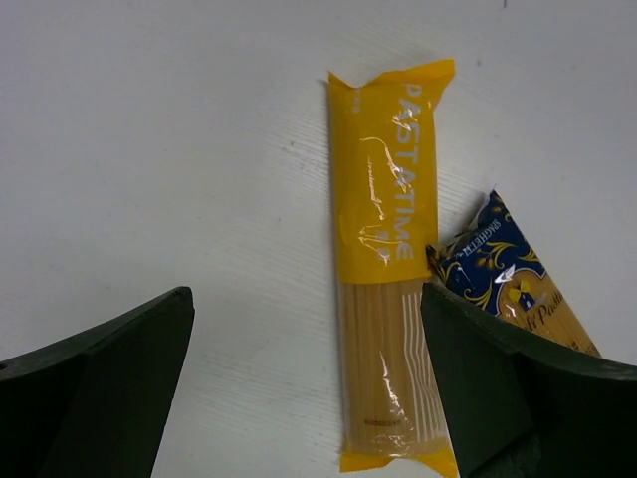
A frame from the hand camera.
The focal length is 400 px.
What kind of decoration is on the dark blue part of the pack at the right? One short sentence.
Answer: It has gold, curling scroll-like decoration.
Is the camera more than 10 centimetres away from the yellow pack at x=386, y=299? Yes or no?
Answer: yes
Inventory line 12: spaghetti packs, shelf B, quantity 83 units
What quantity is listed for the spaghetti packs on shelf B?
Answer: 83 units
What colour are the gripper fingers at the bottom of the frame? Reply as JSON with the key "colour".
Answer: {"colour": "black"}
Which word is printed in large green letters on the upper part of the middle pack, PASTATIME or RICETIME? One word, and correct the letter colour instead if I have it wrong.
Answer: White
